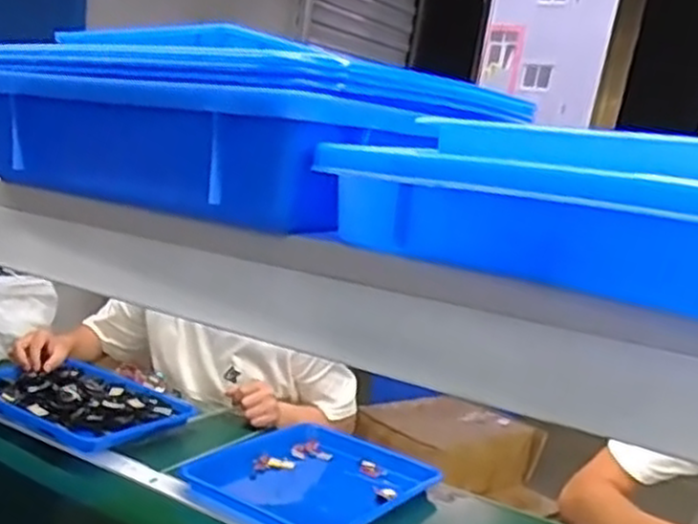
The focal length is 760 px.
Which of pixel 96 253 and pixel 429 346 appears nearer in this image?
pixel 429 346

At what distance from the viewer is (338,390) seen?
1.304m

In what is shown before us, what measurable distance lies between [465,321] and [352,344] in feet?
0.194

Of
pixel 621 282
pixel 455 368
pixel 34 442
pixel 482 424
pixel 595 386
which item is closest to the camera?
pixel 621 282

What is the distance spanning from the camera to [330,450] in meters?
1.109

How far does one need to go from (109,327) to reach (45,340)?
0.219 metres

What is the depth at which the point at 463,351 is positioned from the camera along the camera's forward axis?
13.67 inches

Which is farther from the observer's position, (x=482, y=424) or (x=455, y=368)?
(x=482, y=424)

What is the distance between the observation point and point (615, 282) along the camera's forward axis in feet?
0.948

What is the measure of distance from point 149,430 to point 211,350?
0.260m

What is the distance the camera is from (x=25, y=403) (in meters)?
1.035

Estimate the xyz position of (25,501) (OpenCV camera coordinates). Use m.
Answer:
(-0.863, 0.638, 1.881)

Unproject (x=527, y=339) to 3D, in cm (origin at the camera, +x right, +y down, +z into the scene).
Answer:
(7.1, 3.3, 33.1)

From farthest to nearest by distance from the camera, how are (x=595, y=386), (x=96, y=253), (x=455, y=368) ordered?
(x=96, y=253) > (x=455, y=368) > (x=595, y=386)

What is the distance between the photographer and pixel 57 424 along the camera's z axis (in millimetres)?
995

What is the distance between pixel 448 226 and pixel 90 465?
0.825 m

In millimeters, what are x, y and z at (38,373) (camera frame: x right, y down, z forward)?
(-487, 172, 1135)

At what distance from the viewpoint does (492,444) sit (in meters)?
2.461

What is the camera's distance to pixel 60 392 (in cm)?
104.6

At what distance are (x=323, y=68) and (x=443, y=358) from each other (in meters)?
0.141

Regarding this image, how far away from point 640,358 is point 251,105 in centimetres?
18.5

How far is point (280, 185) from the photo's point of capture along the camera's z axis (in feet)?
1.183

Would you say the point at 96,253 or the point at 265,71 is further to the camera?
the point at 96,253
